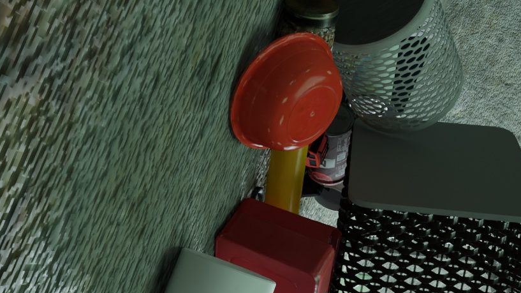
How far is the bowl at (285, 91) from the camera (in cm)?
56.6
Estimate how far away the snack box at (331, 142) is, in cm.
87.9
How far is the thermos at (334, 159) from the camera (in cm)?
106.7
